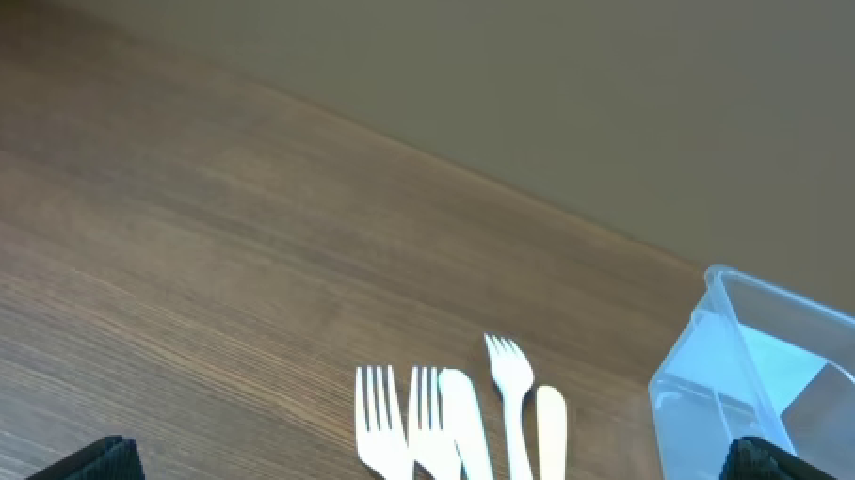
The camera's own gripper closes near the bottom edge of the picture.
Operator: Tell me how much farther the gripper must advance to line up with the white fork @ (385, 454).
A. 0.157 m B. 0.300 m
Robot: A
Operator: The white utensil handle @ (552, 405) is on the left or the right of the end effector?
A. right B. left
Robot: A
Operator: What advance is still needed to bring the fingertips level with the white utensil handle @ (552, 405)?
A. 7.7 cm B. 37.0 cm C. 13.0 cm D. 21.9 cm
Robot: D
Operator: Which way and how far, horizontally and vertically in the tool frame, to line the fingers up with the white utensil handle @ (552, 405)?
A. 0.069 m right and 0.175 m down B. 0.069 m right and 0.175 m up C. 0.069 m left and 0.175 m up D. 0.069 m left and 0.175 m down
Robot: A
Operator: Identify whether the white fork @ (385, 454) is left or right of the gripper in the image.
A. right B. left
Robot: B
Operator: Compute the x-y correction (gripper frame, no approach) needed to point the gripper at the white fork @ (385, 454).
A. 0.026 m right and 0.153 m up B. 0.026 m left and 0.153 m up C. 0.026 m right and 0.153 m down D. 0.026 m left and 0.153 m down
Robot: D
